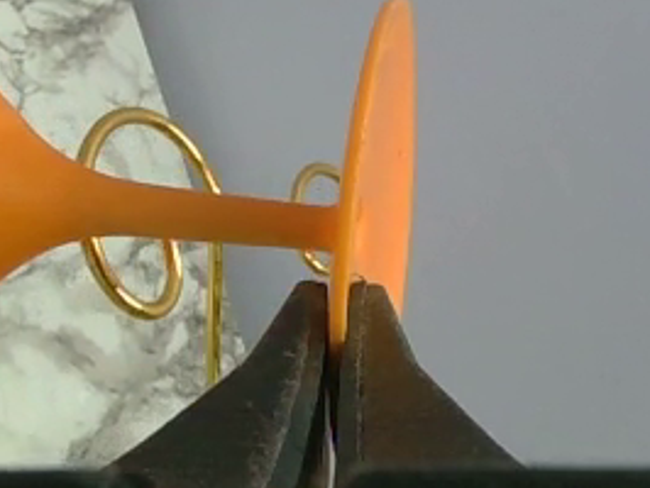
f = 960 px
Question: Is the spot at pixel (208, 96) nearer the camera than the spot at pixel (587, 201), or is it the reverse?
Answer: spot at pixel (587, 201)

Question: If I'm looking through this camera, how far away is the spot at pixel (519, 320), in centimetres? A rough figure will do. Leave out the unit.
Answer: 81

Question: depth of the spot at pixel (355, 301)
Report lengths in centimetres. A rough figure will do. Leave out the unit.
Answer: 13

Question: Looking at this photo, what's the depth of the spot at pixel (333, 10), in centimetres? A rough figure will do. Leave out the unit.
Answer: 82

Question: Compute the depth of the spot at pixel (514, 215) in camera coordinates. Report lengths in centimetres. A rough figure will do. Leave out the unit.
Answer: 79

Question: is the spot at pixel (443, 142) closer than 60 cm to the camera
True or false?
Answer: false

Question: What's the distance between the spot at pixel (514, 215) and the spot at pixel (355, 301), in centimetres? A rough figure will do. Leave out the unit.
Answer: 67

